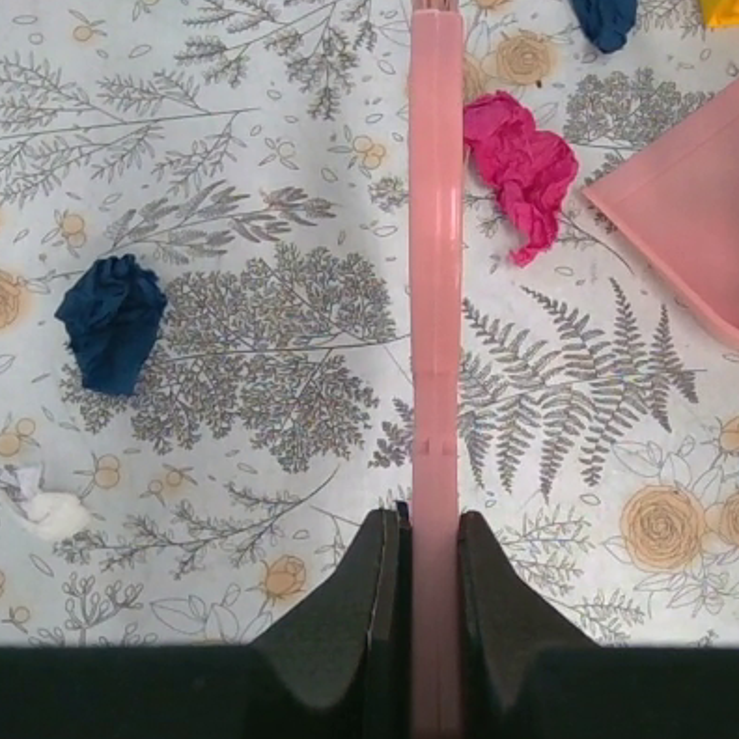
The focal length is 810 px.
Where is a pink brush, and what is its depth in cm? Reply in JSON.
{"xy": [435, 297], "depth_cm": 15.3}
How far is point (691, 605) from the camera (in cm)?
36.8
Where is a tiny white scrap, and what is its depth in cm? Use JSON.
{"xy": [53, 510], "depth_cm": 34.8}
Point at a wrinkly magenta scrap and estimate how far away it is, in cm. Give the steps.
Position in the image: (525, 165)
Opposite edges: (494, 92), (557, 237)
Size in the image = sqrt((557 - 494)^2 + (237 - 92)^2) = 158 px
True size: about 7.6 cm
Distance from the camera = focal length * true size / size in the image = 810 * 7.6 / 158 = 39.0 cm
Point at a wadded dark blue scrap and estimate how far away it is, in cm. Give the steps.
Position in the image: (112, 321)
Opposite edges: (81, 382), (136, 260)
Size in the image = sqrt((136 - 81)^2 + (382 - 260)^2) = 134 px
True size: about 6.0 cm
Distance from the camera = focal length * true size / size in the image = 810 * 6.0 / 134 = 36.3 cm
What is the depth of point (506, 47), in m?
0.40
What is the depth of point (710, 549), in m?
0.37
